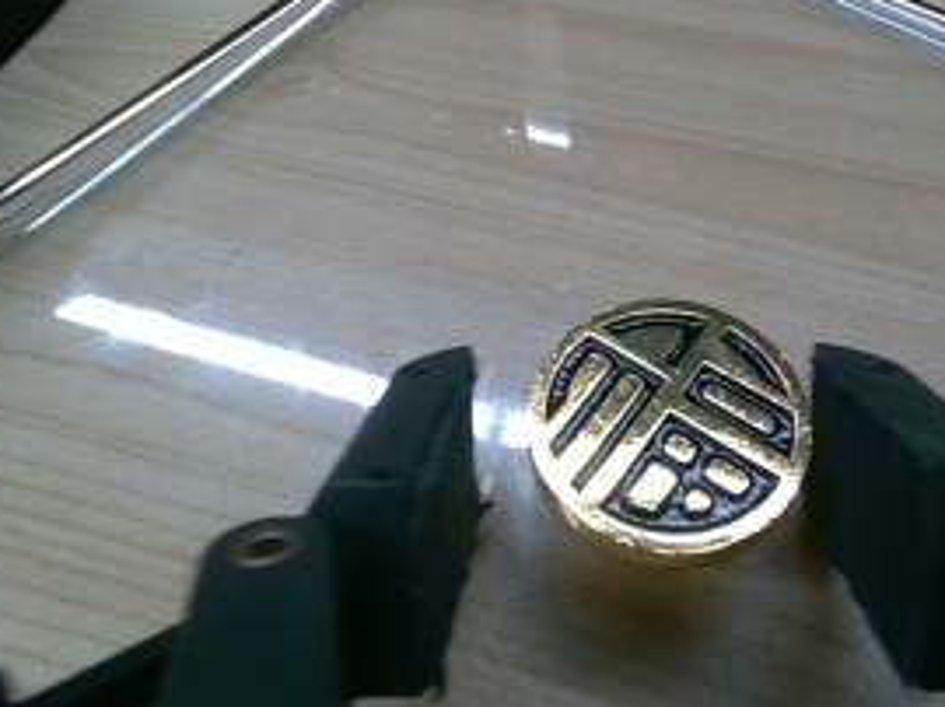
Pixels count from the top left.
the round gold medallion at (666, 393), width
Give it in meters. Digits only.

0.03

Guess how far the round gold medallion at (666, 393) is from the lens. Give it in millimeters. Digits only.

84

